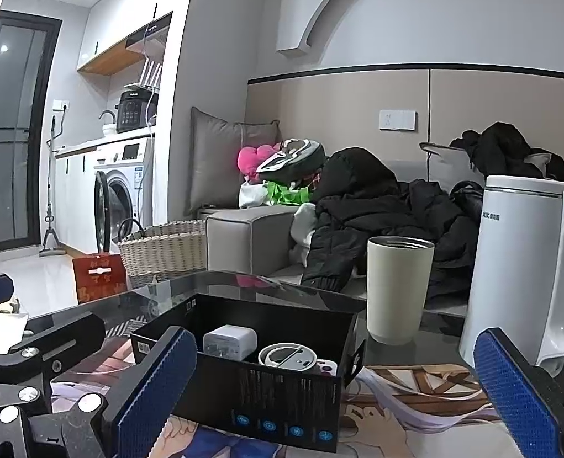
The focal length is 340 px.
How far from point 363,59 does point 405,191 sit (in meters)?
0.79

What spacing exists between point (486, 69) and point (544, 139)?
39.7cm

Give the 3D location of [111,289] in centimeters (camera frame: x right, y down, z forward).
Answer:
(-80.8, 27.3, 142.6)

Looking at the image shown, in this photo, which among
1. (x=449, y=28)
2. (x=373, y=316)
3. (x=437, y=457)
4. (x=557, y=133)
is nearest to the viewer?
(x=437, y=457)

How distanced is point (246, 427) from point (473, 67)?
1541mm

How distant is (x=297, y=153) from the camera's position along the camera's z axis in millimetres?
1464

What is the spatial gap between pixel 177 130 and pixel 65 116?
1975mm

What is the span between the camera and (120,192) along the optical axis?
64.42 inches

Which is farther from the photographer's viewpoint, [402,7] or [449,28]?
[402,7]

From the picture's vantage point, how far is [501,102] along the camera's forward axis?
1.13 meters

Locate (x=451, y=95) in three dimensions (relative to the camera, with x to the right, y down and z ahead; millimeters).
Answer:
(712, -593, 1257)

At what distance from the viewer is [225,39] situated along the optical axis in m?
1.63

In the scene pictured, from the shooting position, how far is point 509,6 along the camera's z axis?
1048 millimetres

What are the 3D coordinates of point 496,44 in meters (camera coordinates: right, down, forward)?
(0.911, -0.842, 1.119)

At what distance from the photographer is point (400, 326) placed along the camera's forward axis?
38.5 centimetres

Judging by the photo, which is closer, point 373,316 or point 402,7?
point 373,316

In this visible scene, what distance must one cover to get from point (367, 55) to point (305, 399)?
1639 millimetres

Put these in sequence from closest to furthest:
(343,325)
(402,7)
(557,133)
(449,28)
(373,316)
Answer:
(343,325), (373,316), (557,133), (449,28), (402,7)

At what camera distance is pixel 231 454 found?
0.21 m

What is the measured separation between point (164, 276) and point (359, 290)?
2.427ft

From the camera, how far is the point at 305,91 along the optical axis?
1.66 meters

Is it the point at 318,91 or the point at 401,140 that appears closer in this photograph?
the point at 401,140

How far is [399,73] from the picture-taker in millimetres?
1381
